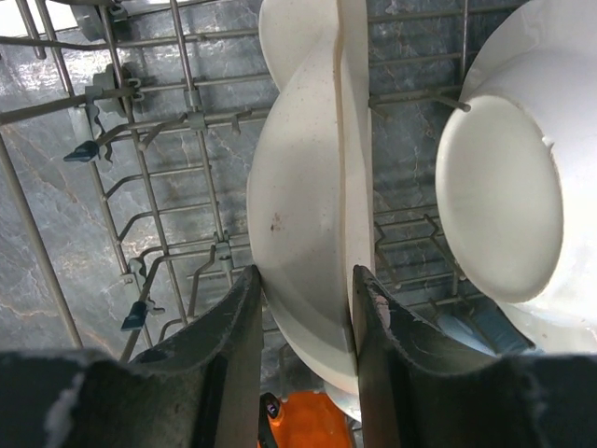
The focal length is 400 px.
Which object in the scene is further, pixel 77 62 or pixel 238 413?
pixel 77 62

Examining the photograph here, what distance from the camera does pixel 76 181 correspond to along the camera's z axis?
32.5 cm

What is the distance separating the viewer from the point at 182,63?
284 mm

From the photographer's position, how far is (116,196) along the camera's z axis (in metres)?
0.333

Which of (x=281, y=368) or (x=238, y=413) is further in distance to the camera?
(x=281, y=368)

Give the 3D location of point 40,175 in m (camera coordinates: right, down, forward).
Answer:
(-0.200, -0.038, 0.320)

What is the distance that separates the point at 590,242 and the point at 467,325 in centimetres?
20.8

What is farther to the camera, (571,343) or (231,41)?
(231,41)

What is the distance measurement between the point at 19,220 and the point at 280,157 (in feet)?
0.995

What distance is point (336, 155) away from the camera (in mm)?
115

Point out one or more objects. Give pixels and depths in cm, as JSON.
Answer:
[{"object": "cream divided plate", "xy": [307, 188], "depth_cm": 11.9}]

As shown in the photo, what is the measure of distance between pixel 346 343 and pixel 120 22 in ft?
0.902

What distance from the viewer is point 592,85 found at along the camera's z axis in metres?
0.166

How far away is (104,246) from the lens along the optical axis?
349 mm

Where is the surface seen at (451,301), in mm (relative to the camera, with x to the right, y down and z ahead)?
(154, 78, 396)

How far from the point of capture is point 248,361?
10.0cm

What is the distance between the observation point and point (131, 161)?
323mm

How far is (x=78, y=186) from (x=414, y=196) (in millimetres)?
281
